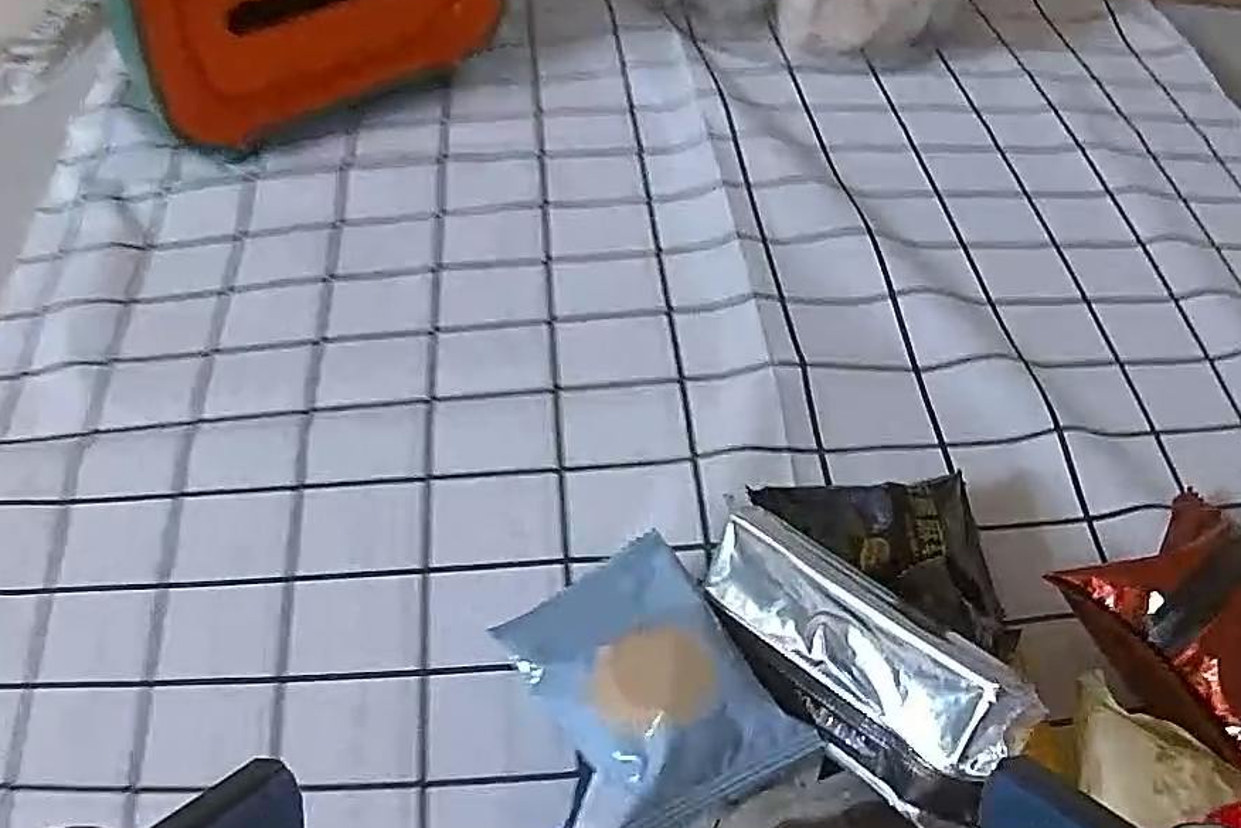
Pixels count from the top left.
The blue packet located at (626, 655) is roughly 52 mm across.
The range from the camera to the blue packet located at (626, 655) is 294 mm.
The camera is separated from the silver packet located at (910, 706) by 271 mm.
